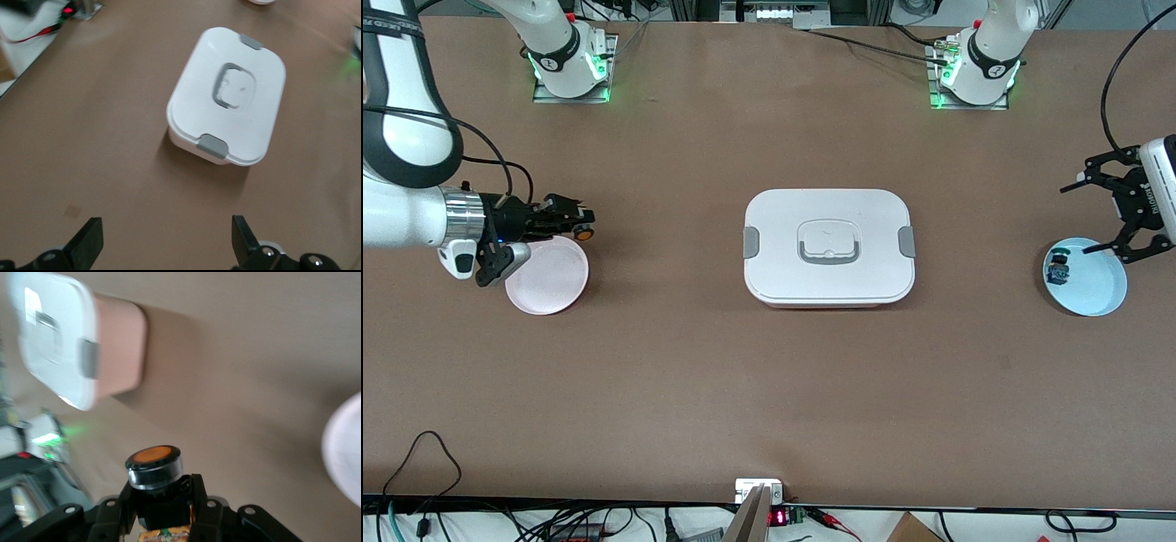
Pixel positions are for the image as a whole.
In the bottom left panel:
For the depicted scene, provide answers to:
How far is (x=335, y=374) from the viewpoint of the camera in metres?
0.281

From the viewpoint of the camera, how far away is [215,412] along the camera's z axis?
41.3 cm

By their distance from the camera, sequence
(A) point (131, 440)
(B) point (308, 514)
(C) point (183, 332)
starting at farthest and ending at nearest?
(A) point (131, 440) → (C) point (183, 332) → (B) point (308, 514)

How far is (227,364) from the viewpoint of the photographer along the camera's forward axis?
1.232 ft

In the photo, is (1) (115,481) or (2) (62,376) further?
(1) (115,481)

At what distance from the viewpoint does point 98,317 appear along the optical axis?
0.343m

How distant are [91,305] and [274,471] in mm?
398

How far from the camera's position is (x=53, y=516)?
0.105 meters

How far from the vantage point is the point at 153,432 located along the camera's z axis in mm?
541

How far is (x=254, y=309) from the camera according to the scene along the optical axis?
329 mm

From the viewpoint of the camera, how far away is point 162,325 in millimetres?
452

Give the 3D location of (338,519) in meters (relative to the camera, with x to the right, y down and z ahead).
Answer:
(0.228, 0.163, 0.315)

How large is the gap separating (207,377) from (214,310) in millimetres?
118

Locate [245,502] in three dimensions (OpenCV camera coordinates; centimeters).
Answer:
(12.1, 18.0, 41.3)

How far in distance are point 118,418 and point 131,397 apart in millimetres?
101

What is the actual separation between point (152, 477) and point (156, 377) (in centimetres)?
38.8

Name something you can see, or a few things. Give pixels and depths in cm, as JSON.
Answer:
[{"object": "orange switch", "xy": [153, 467], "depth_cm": 12.6}]

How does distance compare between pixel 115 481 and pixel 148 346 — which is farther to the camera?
pixel 115 481
